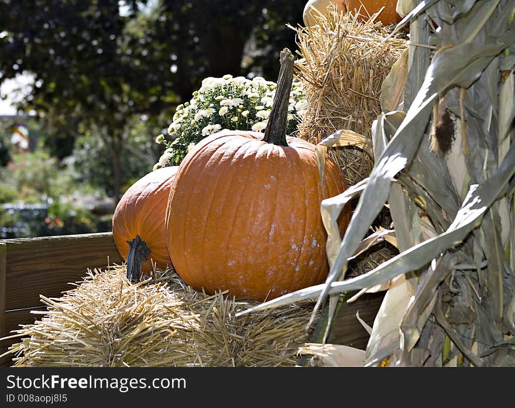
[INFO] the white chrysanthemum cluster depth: 2.02 metres
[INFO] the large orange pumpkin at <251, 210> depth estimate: 1.52 metres
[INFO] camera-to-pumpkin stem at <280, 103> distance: 1.58 metres
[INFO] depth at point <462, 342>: 1.27 metres
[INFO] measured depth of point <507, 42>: 1.23 metres
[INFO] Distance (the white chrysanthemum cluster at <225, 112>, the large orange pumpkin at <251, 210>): 0.55 metres
